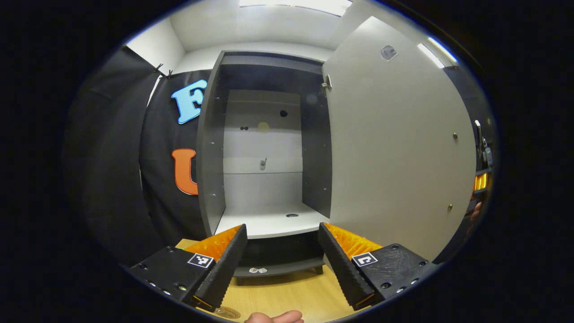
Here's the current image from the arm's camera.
Question: Does the camera see point (320, 70) from a shorter distance than point (207, 98)?
Answer: No.

Question: Does the camera see point (180, 94) from a shorter distance than point (340, 68)?
Answer: No.

Question: Does the camera see point (369, 136) from a shorter distance than point (383, 113)?
Answer: No.

